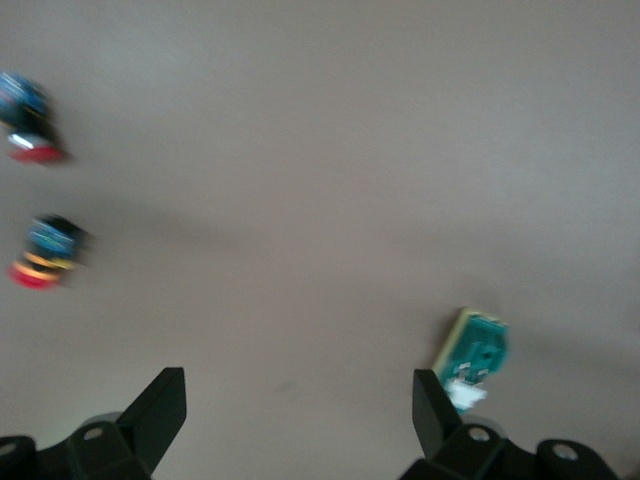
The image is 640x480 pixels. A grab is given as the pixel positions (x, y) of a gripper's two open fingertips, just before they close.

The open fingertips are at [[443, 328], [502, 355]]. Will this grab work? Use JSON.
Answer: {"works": true}

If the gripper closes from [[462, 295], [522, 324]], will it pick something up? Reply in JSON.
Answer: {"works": false, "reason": "slips"}

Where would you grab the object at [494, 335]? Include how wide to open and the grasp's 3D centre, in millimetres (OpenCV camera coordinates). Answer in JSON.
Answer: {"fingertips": [[425, 361], [488, 377]], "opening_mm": 79, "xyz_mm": [156, 145, 448]}

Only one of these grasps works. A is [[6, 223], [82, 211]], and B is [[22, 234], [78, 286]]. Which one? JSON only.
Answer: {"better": "B", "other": "slips"}

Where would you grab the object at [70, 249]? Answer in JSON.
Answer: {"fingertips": [[15, 256], [91, 250]]}

